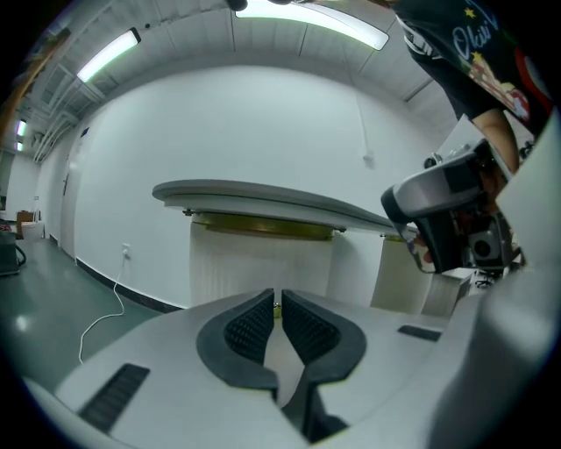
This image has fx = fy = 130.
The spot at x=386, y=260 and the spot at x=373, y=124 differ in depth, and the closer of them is the spot at x=386, y=260.
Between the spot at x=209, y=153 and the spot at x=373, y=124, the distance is 142 centimeters.
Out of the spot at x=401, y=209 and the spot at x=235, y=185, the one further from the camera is the spot at x=235, y=185.
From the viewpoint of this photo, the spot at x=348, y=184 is 85 centimeters away.
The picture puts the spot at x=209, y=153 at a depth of 75 centimeters.
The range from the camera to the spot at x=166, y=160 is 71 centimeters.
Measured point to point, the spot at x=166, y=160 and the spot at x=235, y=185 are 107 centimeters apart.
